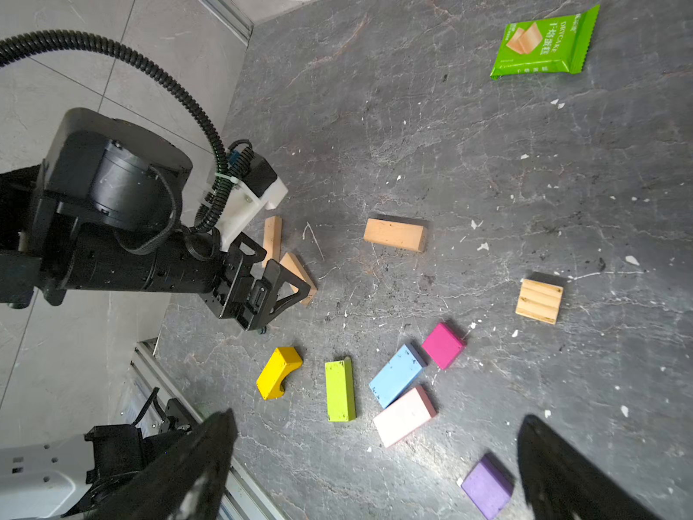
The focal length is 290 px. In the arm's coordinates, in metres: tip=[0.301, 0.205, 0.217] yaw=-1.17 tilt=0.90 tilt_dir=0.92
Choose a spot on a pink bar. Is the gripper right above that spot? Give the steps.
Pink bar: pixel (411, 410)
Where the gripper would land: (492, 375)
Error right in the picture: about -0.075 m
Error up in the picture: about -0.031 m
Picture right, in the arm's axes = (cos(yaw), sin(yaw)) = (cos(-1.17), sin(-1.17)) = (0.390, -0.921)
Picture up, in the arm's axes = (-sin(yaw), cos(yaw)) = (0.921, 0.390)
Move = error right * picture right + error up * picture up = -0.075 * (0.390, -0.921) + (-0.031) * (0.921, 0.390) = (-0.058, 0.057) m
New position = tip + move = (0.301, 0.205) + (-0.058, 0.057) = (0.243, 0.262) m
Length of the move = sqrt((-0.058)^2 + 0.057^2) = 0.081 m
Lined up (within 0.02 m)? 0.081 >= 0.02, so no
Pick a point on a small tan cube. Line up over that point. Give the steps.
Small tan cube: pixel (538, 304)
Where the gripper would land: (492, 375)
Error right in the picture: about 0.046 m
Error up in the picture: about 0.054 m
Picture right, in the arm's axes = (cos(yaw), sin(yaw)) = (cos(-1.17), sin(-1.17)) = (0.390, -0.921)
Picture up, in the arm's axes = (-sin(yaw), cos(yaw)) = (0.921, 0.390)
Move = error right * picture right + error up * picture up = 0.046 * (0.390, -0.921) + 0.054 * (0.921, 0.390) = (0.068, -0.021) m
New position = tip + move = (0.301, 0.205) + (0.068, -0.021) = (0.369, 0.184) m
Length of the move = sqrt(0.068^2 + (-0.021)^2) = 0.071 m
Lined up before moving (within 0.02 m)? 0.071 >= 0.02, so no
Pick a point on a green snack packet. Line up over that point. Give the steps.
Green snack packet: pixel (544, 46)
Where the gripper would land: (492, 375)
Error right in the picture: about 0.084 m
Error up in the picture: about 0.280 m
Picture right, in the arm's axes = (cos(yaw), sin(yaw)) = (cos(-1.17), sin(-1.17)) = (0.390, -0.921)
Picture up, in the arm's axes = (-sin(yaw), cos(yaw)) = (0.921, 0.390)
Move = error right * picture right + error up * picture up = 0.084 * (0.390, -0.921) + 0.280 * (0.921, 0.390) = (0.291, 0.032) m
New position = tip + move = (0.301, 0.205) + (0.291, 0.032) = (0.592, 0.237) m
Length of the move = sqrt(0.291^2 + 0.032^2) = 0.293 m
Lined up before moving (within 0.02 m)? 0.293 >= 0.02, so no
